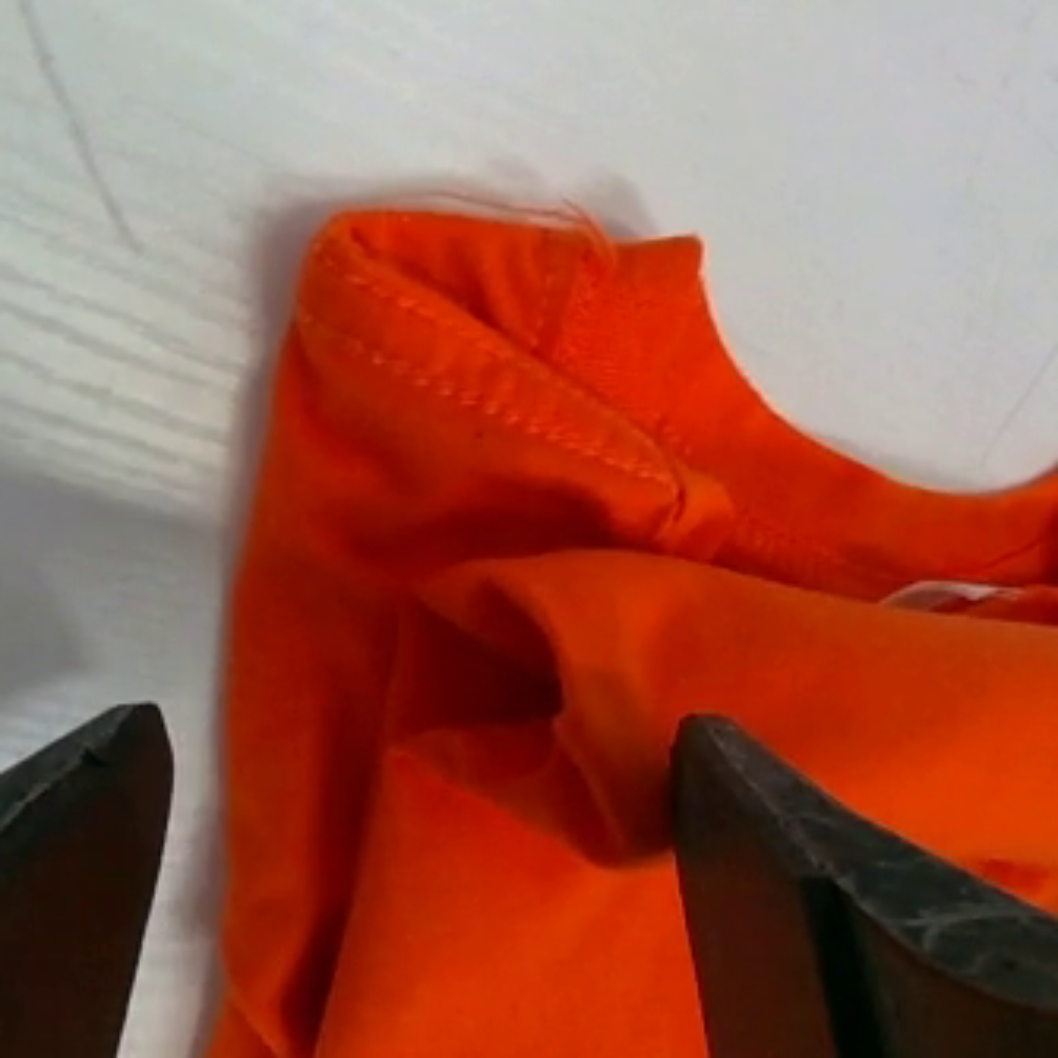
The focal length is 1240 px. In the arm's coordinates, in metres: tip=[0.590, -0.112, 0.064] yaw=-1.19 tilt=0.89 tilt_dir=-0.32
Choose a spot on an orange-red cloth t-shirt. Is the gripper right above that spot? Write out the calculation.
Orange-red cloth t-shirt: pixel (541, 541)
Going straight down, the gripper lands at: (296, 684)
Gap right in the image ≈ 0.036 m
Gap up in the image ≈ 0.017 m
Image right, in the arm's axes = (cos(yaw), sin(yaw)) = (cos(-1.19), sin(-1.19)) = (0.372, -0.928)
Image up, in the arm's axes = (-sin(yaw), cos(yaw)) = (0.928, 0.372)
Move = gap right · image right + gap up · image up = 0.036 · (0.372, -0.928) + 0.017 · (0.928, 0.372) = (0.029, -0.027) m
Goal = tip + move = (0.590, -0.112) + (0.029, -0.027) = (0.619, -0.139) m
Distance to move = √(0.029² + (-0.027)²) = 0.040 m
Lined up (within 0.02 m)? 0.040 ≥ 0.02, so no
